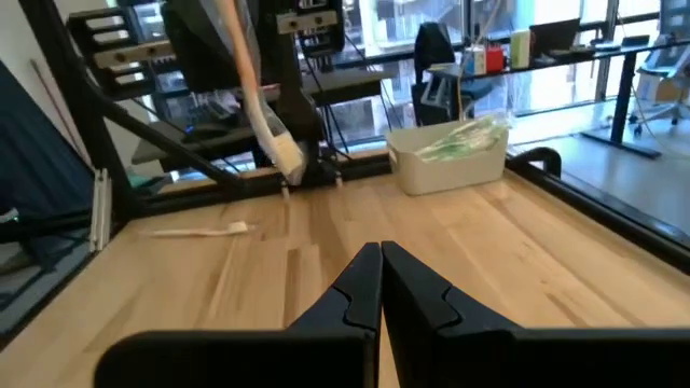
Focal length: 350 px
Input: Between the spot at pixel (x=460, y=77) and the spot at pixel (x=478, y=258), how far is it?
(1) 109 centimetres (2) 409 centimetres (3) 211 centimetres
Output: (3)
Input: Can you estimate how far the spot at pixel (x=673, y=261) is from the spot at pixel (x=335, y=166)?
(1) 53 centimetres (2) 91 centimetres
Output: (1)
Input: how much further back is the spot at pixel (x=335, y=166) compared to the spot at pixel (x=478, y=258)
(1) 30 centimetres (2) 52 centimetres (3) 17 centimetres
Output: (1)
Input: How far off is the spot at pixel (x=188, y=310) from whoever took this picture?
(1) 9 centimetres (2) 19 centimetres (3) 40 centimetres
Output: (3)
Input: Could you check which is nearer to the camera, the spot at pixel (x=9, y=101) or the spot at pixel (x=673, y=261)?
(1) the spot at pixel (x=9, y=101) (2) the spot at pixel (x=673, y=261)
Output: (2)
